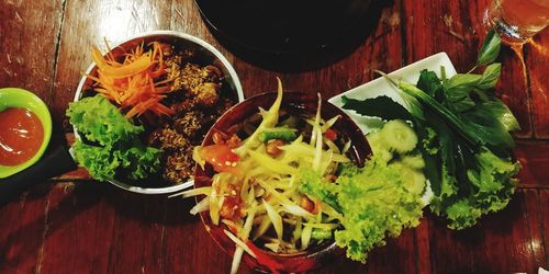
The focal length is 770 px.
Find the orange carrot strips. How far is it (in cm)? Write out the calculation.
Position in the image: (134, 80)
Endpoints: (91, 56), (172, 111)
Size in pixels = sqrt((172 - 91)^2 + (111 - 56)^2) = 98 px
Actual size: about 10.3 cm
Distance = focal length * actual size / size in pixels = 770 * 10.3 / 98 = 80.9 cm
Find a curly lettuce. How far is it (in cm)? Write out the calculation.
Position in the image: (367, 204)
Endpoints: (300, 184), (418, 219)
Size in pixels = sqrt((418 - 300)^2 + (219 - 184)^2) = 123 px
Actual size: about 11.2 cm
Distance = focal length * actual size / size in pixels = 770 * 11.2 / 123 = 70.1 cm
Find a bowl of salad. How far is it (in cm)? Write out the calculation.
Position in the image: (150, 110)
Endpoints: (91, 175), (210, 46)
Size in pixels = sqrt((210 - 91)^2 + (175 - 46)^2) = 176 px
Actual size: about 18.6 cm
Distance = focal length * actual size / size in pixels = 770 * 18.6 / 176 = 81.4 cm
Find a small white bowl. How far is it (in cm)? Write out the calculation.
Position in the image: (179, 44)
Endpoints: (115, 184), (190, 35)
Size in pixels = sqrt((190 - 115)^2 + (184 - 35)^2) = 167 px
Actual size: about 18.1 cm
Distance = focal length * actual size / size in pixels = 770 * 18.1 / 167 = 83.5 cm
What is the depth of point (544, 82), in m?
0.903
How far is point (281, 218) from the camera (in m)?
0.751
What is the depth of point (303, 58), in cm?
88.8
